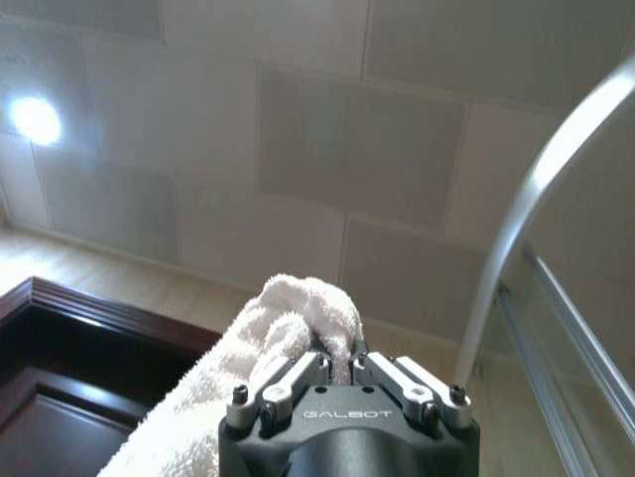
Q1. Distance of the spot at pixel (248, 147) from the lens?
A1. ~100.7 cm.

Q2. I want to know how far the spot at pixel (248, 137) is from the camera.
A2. ~99.7 cm.

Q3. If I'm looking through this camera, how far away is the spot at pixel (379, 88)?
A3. ~83.2 cm.

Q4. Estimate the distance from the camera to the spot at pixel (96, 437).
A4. ~84.9 cm.

